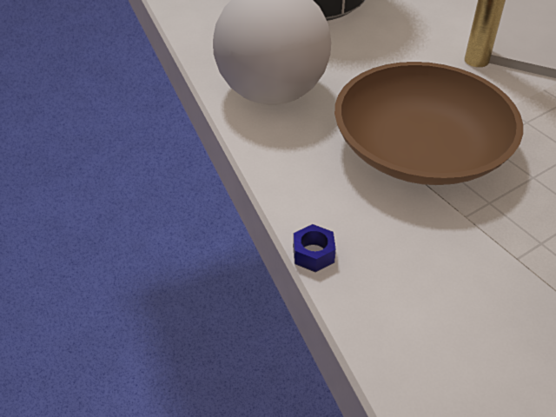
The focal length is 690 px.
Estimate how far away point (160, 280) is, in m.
1.084
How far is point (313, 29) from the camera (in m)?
0.312
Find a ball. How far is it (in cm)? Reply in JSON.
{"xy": [272, 48], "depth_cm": 30.6}
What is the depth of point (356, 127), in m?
0.321
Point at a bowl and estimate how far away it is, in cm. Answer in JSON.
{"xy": [428, 122], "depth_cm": 33.0}
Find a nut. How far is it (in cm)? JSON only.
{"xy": [316, 239], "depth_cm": 27.9}
